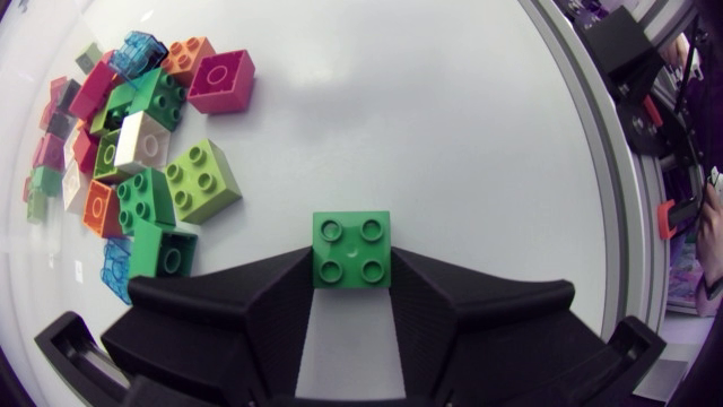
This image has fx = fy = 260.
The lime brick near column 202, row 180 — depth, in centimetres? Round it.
11 centimetres.
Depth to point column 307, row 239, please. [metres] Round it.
0.12 metres.
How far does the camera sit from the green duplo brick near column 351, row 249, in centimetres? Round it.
10 centimetres.
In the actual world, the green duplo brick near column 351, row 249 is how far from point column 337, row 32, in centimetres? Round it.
14 centimetres.
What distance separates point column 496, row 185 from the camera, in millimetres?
126 millimetres.
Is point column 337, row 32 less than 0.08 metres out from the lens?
No.
